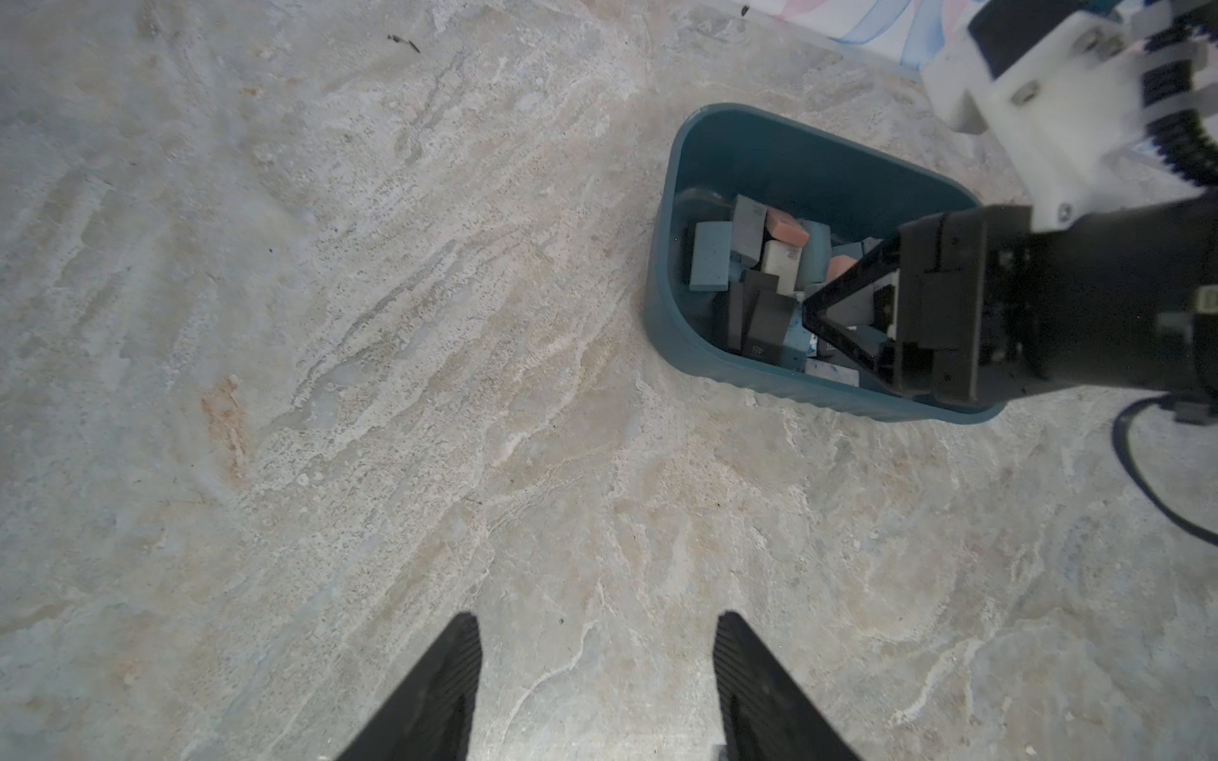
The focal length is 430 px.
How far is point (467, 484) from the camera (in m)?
0.250
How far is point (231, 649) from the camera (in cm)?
21.2
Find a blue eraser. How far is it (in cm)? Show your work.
Position in the image: (712, 233)
Opposite edges: (708, 291), (713, 221)
Span in pixels = √((713 − 708)² + (291 − 221)²) = 70 px
Real span ≈ 4.7 cm
Depth = focal length × real span / span in pixels = 430 × 4.7 / 70 = 28.9 cm
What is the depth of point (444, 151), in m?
0.291
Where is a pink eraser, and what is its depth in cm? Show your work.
Position in the image: (784, 228)
Opposite edges: (766, 219), (809, 237)
Span in pixels = √((809 − 766)² + (237 − 219)²) = 47 px
Real span ≈ 3.2 cm
Depth = focal length × real span / span in pixels = 430 × 3.2 / 47 = 29.3 cm
